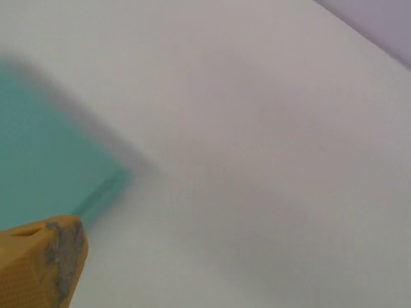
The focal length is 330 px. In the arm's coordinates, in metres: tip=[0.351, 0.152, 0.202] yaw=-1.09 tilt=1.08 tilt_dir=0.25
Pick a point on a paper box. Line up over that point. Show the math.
Paper box: pixel (27, 163)
Spot straight below the gripper: (151, 289)
Gap right in the image ≈ -0.105 m
Gap up in the image ≈ 0.081 m
Image right, in the arm's axes = (cos(yaw), sin(yaw)) = (cos(-1.09), sin(-1.09)) = (0.462, -0.887)
Image up, in the arm's axes = (-sin(yaw), cos(yaw)) = (0.887, 0.462)
Move = gap right * image right + gap up * image up = -0.105 * (0.462, -0.887) + 0.081 * (0.887, 0.462) = (0.023, 0.131) m
Goal = tip + move = (0.351, 0.152) + (0.023, 0.131) = (0.374, 0.283) m
Length of the move = sqrt(0.023^2 + 0.131^2) = 0.133 m
Lined up before the move (within 0.02 m)? 0.133 >= 0.02, so no
